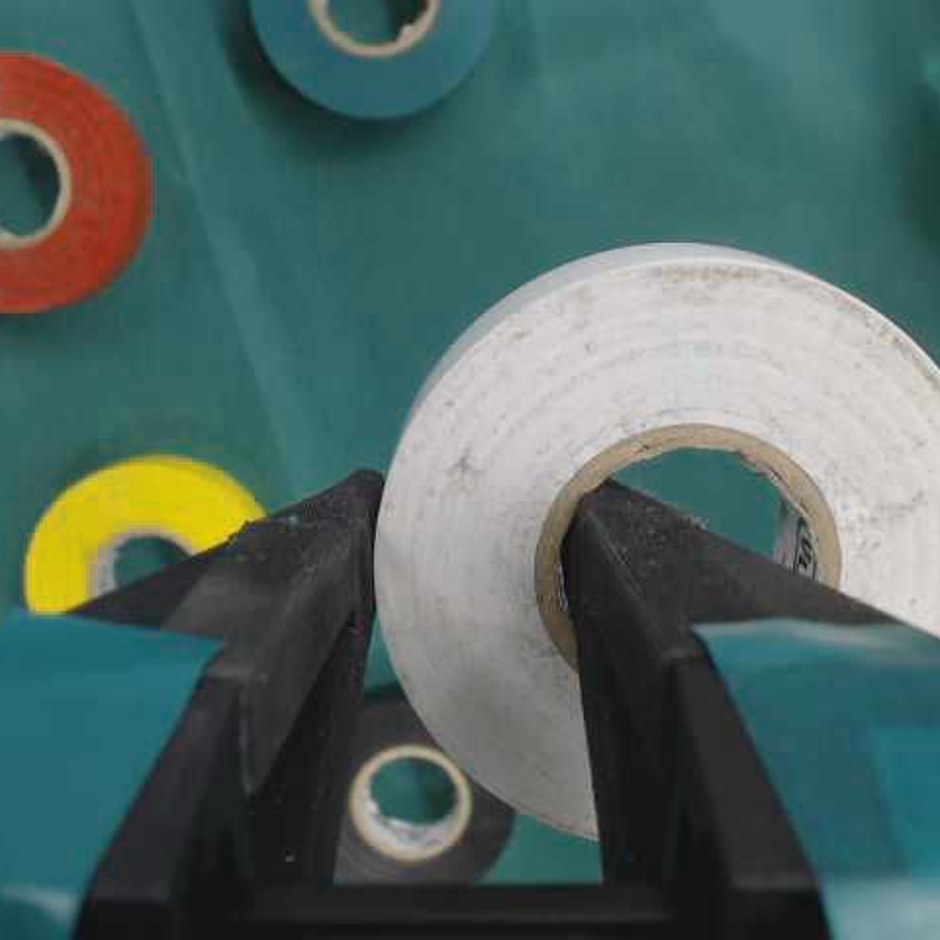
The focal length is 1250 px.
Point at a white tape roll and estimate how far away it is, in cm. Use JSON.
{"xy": [668, 343], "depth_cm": 13.7}
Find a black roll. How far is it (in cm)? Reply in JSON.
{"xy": [480, 848], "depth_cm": 40.4}
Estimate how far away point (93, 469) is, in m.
0.40
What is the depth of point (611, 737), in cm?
12.0
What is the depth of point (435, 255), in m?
0.39
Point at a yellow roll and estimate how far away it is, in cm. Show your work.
Location: (104, 529)
Endpoints: (23, 566), (227, 475)
Size in the image = √((227 - 23)² + (566 - 475)²) = 223 px
Physical size ≈ 6.8 cm
Depth = focal length × physical size / size in the image = 1250 × 6.8 / 223 = 38.1 cm
